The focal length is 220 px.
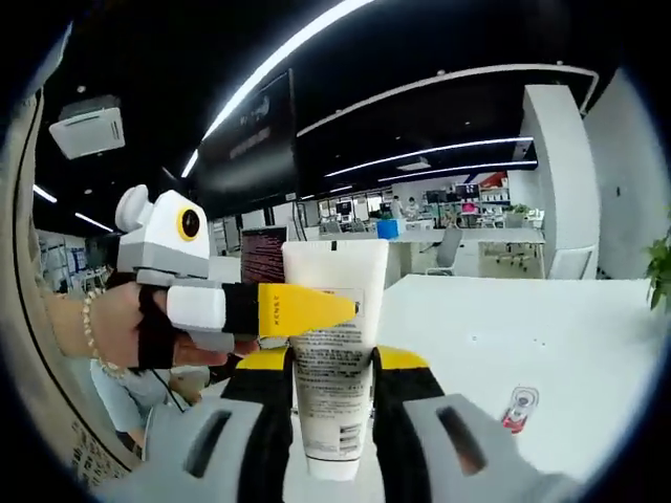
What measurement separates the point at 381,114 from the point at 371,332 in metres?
3.62

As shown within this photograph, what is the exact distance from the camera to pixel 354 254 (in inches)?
3.98

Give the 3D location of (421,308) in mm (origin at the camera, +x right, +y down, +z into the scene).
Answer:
(341, 221, 778)

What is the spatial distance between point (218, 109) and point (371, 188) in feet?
15.64

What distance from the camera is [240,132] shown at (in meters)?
0.55

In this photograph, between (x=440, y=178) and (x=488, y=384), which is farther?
(x=440, y=178)

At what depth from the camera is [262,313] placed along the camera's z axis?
0.09m

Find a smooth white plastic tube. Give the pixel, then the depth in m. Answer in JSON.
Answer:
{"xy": [333, 367], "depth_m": 0.103}

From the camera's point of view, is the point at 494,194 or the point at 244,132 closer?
the point at 244,132

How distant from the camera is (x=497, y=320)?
1.804 ft

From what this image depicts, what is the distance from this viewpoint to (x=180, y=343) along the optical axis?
12.6 centimetres

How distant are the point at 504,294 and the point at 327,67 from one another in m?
2.57

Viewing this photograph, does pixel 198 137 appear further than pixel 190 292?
Yes

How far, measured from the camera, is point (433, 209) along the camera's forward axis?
17.108 feet

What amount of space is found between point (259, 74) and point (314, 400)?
2245mm

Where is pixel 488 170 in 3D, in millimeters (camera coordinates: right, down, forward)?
(4489, -2341, 4913)

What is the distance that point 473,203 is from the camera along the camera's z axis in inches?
162.59

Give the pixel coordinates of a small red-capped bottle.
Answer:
[518, 407]

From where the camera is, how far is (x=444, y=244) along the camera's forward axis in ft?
6.74
